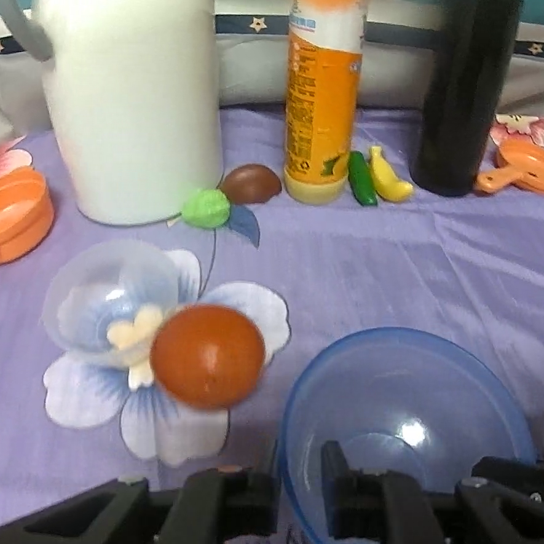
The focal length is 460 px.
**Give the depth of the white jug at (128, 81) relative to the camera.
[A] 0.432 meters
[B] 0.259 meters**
B

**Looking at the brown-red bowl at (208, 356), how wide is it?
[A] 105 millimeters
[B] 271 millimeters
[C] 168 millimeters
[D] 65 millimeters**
D

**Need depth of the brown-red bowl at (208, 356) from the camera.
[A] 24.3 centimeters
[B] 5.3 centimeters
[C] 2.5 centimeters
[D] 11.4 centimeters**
A

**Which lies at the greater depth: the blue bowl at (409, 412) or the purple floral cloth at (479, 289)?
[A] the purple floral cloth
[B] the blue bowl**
A

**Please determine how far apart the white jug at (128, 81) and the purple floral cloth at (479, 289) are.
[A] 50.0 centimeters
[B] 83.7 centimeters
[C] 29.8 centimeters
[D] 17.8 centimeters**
C

